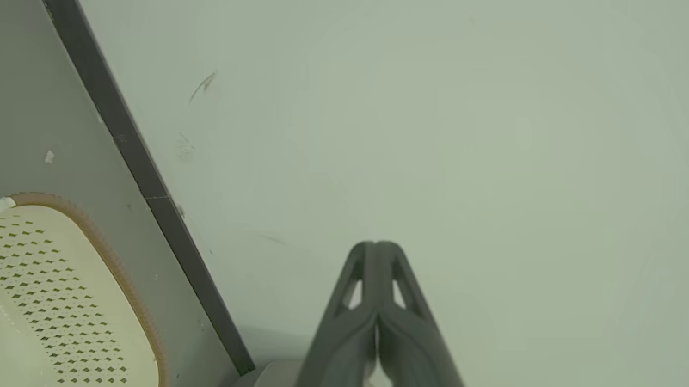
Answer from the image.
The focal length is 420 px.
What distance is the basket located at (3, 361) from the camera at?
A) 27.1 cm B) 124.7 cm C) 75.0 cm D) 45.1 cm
D

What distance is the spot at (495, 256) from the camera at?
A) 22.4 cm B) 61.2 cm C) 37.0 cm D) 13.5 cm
B

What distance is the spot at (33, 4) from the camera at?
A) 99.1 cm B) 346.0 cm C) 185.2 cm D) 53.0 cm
D

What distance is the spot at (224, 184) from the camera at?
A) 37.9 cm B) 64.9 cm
B

